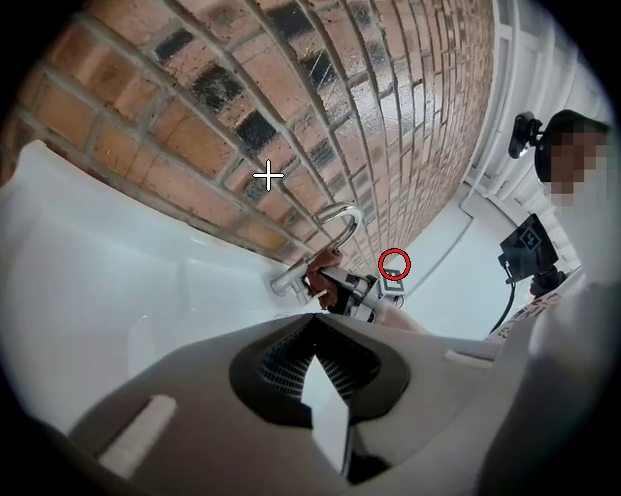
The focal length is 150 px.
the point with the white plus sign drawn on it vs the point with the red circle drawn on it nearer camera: The point with the white plus sign drawn on it.
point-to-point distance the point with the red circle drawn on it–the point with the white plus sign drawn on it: 155.3 centimetres.
